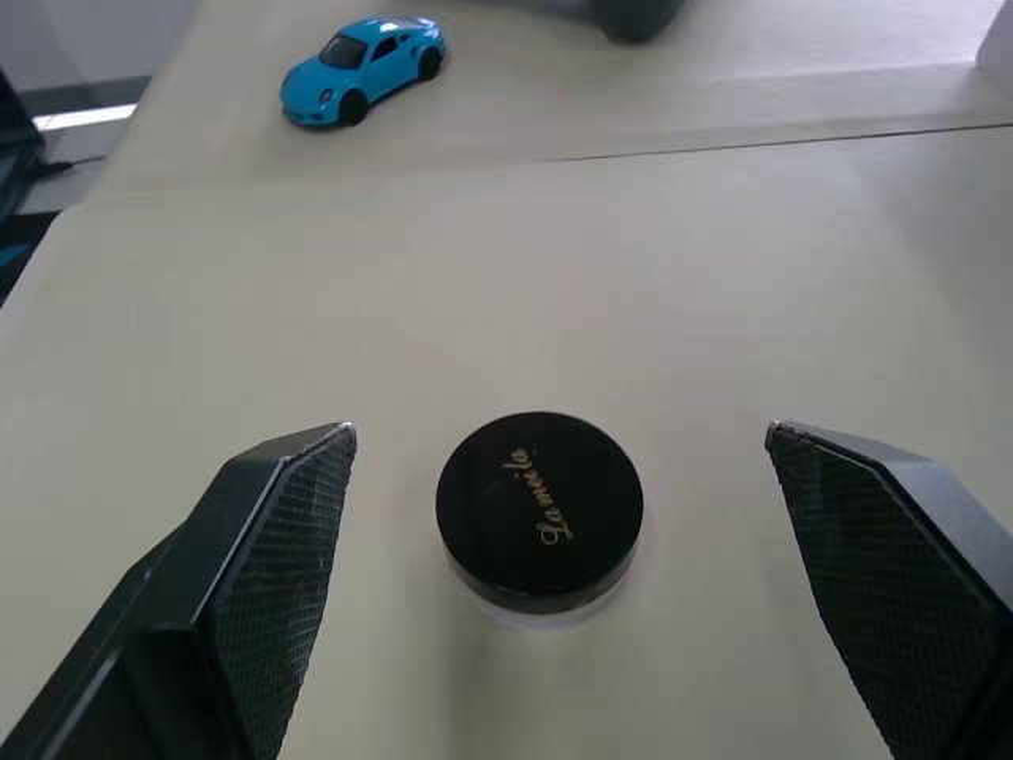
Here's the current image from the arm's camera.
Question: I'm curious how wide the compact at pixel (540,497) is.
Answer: The compact at pixel (540,497) measures 1.9 inches across.

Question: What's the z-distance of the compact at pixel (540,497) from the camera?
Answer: The distance from the camera to the compact at pixel (540,497) is 6.1 inches.

